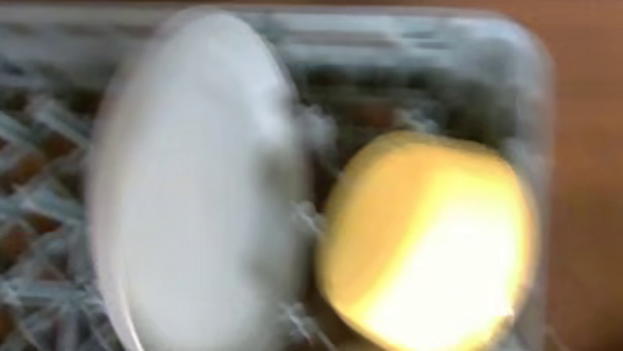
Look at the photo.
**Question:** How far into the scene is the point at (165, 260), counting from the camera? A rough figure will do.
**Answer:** ~10 inches

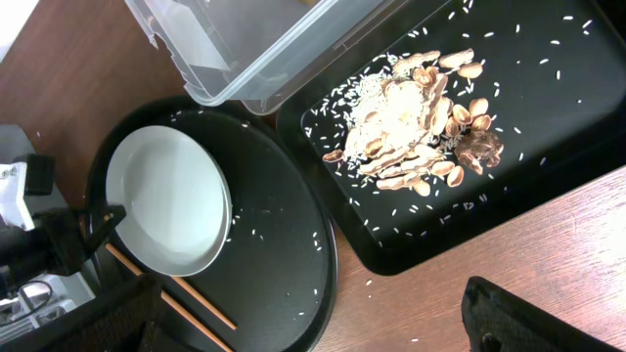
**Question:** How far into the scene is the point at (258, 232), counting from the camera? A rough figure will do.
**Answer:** ~14 inches

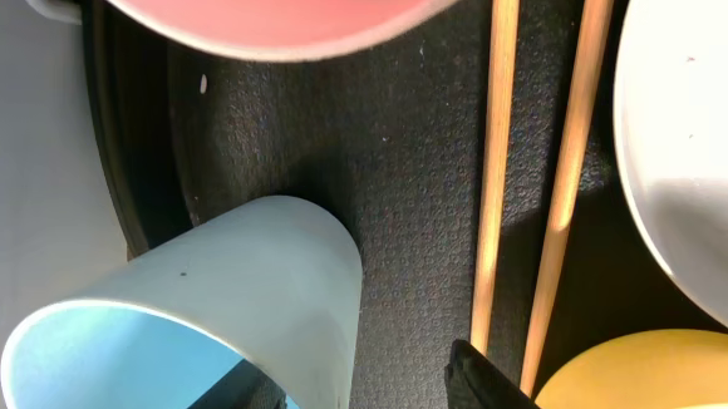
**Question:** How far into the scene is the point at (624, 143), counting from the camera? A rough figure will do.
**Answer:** ~4 inches

